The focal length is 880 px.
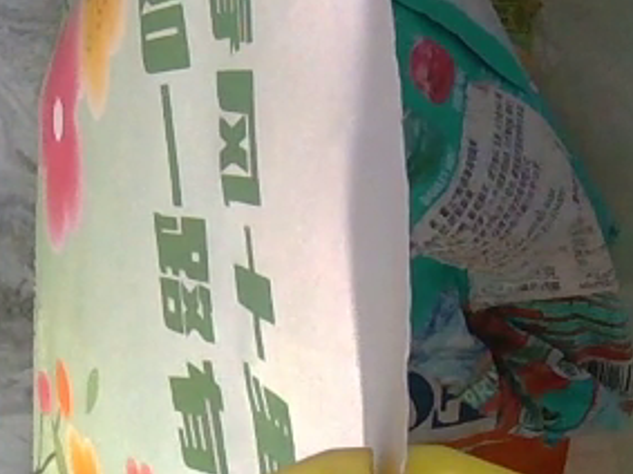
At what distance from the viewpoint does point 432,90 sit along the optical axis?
0.619ft

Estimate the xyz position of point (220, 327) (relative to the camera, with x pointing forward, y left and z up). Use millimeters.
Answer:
(145, 15, -14)

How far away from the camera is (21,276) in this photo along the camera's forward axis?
32.6 cm

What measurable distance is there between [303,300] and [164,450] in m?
0.077

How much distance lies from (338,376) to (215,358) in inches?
1.80

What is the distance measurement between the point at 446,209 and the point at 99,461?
0.106 meters

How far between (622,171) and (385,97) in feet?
0.690

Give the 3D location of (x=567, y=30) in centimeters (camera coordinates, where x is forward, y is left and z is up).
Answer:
(27.8, -8.2, 6.7)

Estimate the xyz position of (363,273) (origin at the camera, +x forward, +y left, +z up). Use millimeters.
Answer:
(101, -5, -4)

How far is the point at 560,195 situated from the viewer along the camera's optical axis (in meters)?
0.214

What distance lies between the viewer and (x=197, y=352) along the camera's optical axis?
15.6 cm

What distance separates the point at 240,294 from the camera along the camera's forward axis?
0.445 ft

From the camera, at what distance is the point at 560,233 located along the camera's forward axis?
0.713 feet

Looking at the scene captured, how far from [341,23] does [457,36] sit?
0.103 meters

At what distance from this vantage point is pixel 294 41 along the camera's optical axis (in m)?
0.111

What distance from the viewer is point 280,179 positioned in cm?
11.9

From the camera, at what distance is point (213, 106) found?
0.139m
